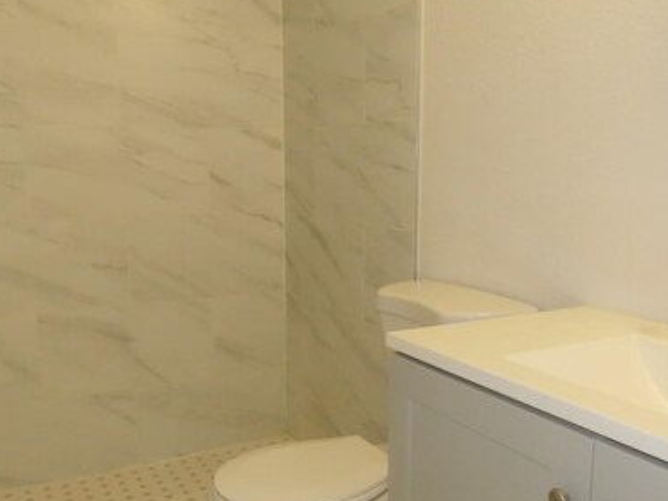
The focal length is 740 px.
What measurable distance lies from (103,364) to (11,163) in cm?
72

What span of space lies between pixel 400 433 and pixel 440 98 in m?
0.96

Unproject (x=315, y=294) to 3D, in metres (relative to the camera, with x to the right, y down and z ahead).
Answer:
(-0.06, 0.16, 2.57)

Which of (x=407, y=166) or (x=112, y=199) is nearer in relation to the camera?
(x=407, y=166)

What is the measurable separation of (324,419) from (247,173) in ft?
2.99

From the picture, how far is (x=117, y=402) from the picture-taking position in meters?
2.54

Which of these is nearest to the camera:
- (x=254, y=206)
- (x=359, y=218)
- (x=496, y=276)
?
(x=496, y=276)

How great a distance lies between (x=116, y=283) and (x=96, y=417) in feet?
1.53

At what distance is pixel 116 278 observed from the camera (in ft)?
8.16

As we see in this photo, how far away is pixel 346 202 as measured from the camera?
7.65 feet

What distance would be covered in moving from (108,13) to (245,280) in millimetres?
993

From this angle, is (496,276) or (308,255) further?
(308,255)

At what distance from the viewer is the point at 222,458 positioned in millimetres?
2681

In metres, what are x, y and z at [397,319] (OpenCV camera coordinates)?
(0.15, 0.17, 1.75)

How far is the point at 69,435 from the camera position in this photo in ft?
8.12

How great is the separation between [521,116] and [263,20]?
127 cm

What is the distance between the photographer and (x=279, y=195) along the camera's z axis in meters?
2.71

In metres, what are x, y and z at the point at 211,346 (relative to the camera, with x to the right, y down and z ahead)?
(-0.45, 0.35, 2.68)

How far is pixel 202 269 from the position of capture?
263 cm

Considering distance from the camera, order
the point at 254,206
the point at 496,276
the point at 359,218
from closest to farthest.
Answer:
the point at 496,276 < the point at 359,218 < the point at 254,206

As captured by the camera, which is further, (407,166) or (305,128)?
(305,128)

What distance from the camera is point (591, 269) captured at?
151 cm

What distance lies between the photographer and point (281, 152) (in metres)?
2.70
